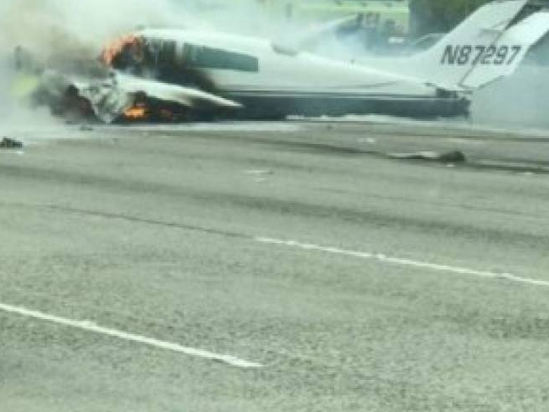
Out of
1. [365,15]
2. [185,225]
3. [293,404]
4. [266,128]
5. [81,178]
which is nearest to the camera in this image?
[293,404]

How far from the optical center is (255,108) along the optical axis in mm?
31256

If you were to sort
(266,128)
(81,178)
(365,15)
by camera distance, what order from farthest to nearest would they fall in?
(365,15) → (266,128) → (81,178)

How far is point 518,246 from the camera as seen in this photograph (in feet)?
48.8

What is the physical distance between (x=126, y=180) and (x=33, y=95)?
35.8 ft

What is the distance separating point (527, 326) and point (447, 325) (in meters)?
0.41

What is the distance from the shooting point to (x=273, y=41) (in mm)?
32357

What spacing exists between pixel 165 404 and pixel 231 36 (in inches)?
899

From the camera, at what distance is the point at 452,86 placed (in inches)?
1261

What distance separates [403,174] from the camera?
2138cm

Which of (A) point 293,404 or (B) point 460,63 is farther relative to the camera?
(B) point 460,63

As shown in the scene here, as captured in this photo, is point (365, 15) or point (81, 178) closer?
point (81, 178)

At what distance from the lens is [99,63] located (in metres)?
31.0

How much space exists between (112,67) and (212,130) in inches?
103

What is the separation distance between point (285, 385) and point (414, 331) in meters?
1.81

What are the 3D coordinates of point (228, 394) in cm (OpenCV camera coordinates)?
(-19, 77, 873)

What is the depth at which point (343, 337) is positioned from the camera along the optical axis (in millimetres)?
10406

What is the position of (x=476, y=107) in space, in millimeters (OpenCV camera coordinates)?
(3247, -1577, 34643)

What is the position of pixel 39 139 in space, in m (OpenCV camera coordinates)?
(-2.94, -0.84, 26.75)

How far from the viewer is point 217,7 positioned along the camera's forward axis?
34634mm

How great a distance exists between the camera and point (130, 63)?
3136 centimetres

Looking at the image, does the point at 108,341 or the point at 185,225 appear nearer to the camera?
the point at 108,341

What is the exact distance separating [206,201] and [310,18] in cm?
1701
